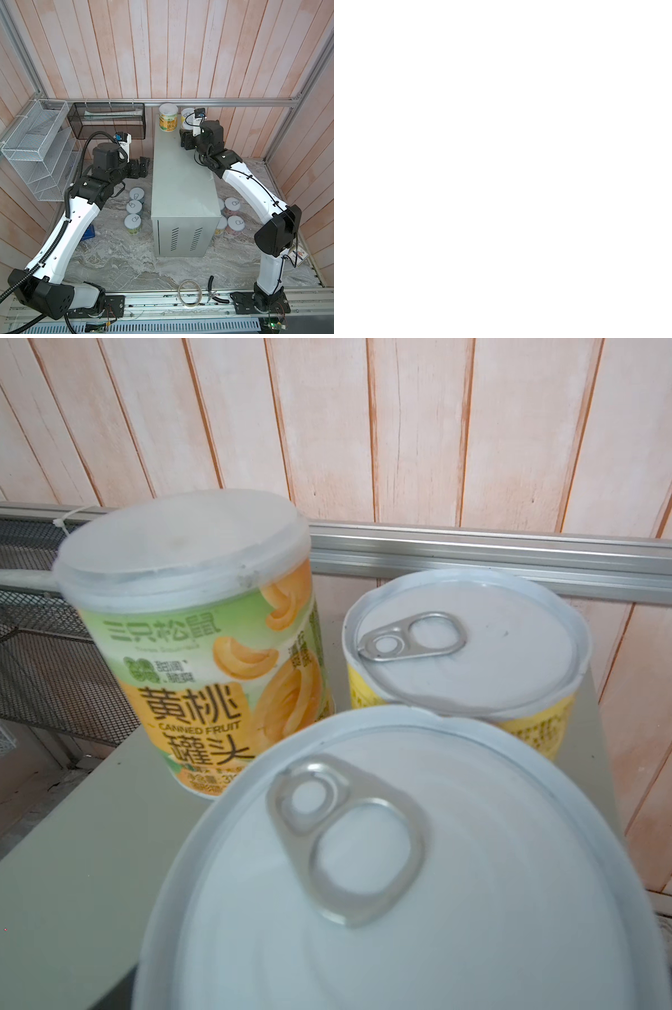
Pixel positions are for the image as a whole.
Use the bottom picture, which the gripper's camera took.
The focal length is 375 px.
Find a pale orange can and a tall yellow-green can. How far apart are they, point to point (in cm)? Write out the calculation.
Pale orange can: pixel (404, 891), depth ≈ 6.0 cm
Tall yellow-green can: pixel (205, 641), depth ≈ 10.6 cm
Difference across the image ≈ 6.8 cm
Depth difference = 10.6 - 6.0 = 4.6 cm
Distance = sqrt(difference across the image^2 + depth difference^2) = sqrt(6.8^2 + 4.6^2) = 8.2 cm
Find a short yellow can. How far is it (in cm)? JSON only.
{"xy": [465, 653], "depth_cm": 11.0}
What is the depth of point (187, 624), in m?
0.102
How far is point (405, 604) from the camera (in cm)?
13.1
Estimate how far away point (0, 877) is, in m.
0.127
